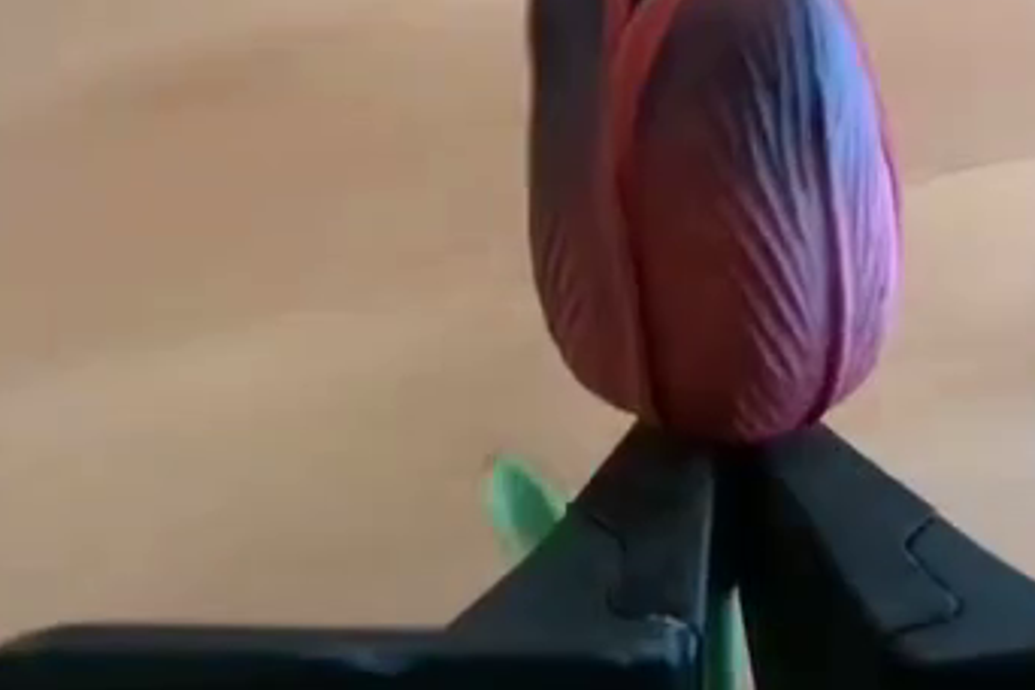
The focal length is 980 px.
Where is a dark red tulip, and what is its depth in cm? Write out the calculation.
Pixel: (715, 174)
Endpoints: (530, 171), (890, 166)
Size in pixels = sqrt((890 - 530)^2 + (171 - 166)^2) = 360 px
Real size: about 3.3 cm
Distance = focal length * real size / size in pixels = 980 * 3.3 / 360 = 9.0 cm
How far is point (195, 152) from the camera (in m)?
0.190
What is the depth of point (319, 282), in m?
0.192
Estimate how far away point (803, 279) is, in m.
0.084
